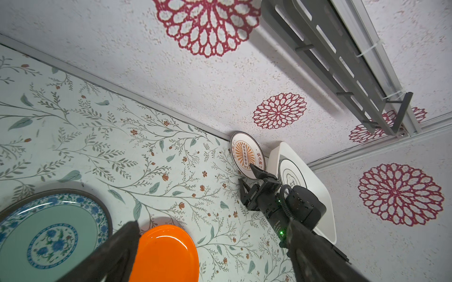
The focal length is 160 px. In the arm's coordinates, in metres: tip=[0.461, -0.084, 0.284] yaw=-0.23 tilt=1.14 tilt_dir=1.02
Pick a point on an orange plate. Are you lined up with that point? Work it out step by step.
Orange plate: at (167, 260)
Going straight down, the gripper lands at: (124, 244)
Offset right in the picture ≈ 0.084 m
Offset up in the picture ≈ -0.026 m
Picture right, in the arm's axes = (cos(yaw), sin(yaw)) = (cos(-0.23), sin(-0.23)) = (0.974, -0.228)
Picture up, in the arm's axes = (-sin(yaw), cos(yaw)) = (0.228, 0.974)
Move = offset right * picture right + offset up * picture up = 0.084 * (0.974, -0.228) + (-0.026) * (0.228, 0.974) = (0.076, -0.044) m
Goal = tip + move = (0.461, -0.084) + (0.076, -0.044) = (0.537, -0.128) m
Distance to move = sqrt(0.076^2 + (-0.044)^2) = 0.088 m
Lined up (within 0.02 m)? 0.088 >= 0.02, so no
